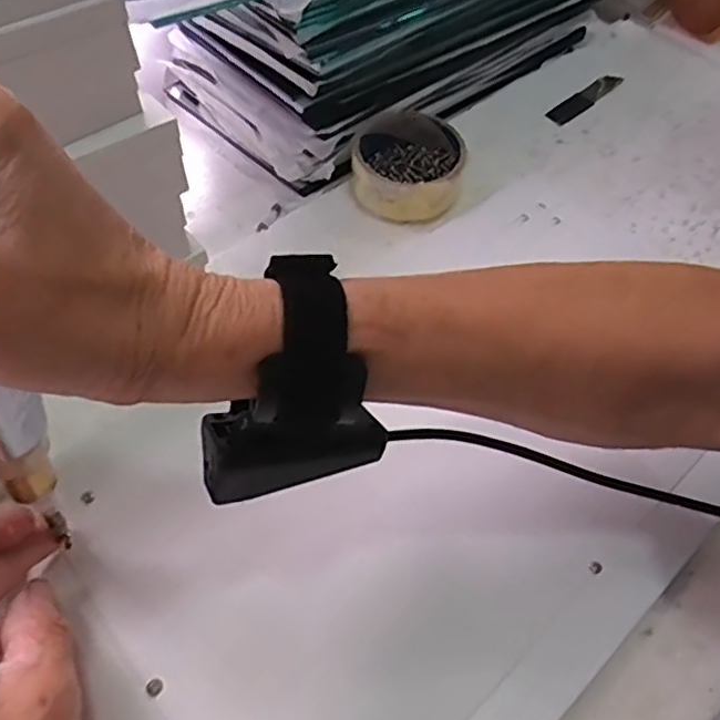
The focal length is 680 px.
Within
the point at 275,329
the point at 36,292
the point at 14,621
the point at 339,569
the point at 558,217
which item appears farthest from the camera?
the point at 558,217

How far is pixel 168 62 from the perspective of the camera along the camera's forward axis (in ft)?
1.948

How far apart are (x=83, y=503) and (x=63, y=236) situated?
0.209 metres

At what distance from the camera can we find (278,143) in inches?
20.79

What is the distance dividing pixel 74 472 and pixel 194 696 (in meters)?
0.127

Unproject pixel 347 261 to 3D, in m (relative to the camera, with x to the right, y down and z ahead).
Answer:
(-0.008, -0.071, 0.487)

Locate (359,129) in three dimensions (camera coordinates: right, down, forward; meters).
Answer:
(0.001, -0.178, 0.515)

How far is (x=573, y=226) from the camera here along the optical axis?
19.37 inches

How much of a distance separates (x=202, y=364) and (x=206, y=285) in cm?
2.5

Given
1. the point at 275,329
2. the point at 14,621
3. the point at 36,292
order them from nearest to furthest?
the point at 36,292 → the point at 275,329 → the point at 14,621

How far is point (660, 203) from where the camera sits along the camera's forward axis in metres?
0.526

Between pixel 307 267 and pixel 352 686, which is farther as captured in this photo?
pixel 352 686

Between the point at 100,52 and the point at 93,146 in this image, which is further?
the point at 93,146

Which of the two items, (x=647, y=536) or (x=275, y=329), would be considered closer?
(x=275, y=329)

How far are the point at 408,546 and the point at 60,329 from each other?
206 millimetres

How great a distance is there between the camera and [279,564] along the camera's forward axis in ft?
1.096

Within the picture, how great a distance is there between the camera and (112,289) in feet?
0.653

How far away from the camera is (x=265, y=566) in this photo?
335 millimetres

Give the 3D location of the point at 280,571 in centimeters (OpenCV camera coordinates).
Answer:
(-3.5, 9.7, 33.2)

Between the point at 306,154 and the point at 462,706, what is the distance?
379 mm

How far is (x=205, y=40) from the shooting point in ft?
1.842

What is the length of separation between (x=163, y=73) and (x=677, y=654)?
0.581 m

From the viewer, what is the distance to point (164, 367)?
0.214 m
